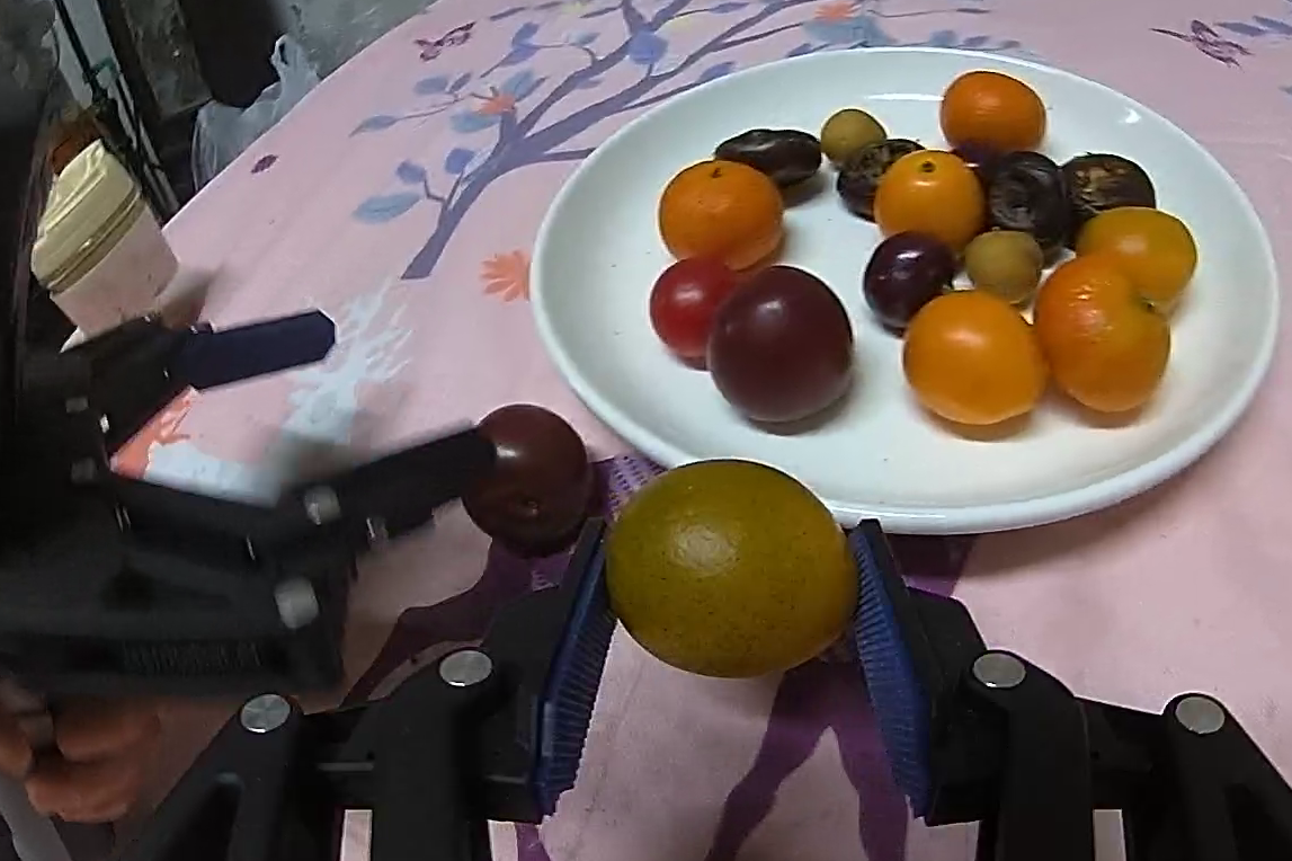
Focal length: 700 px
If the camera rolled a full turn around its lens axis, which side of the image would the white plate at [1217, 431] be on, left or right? Right.
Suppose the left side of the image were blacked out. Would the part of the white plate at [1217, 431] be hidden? No.
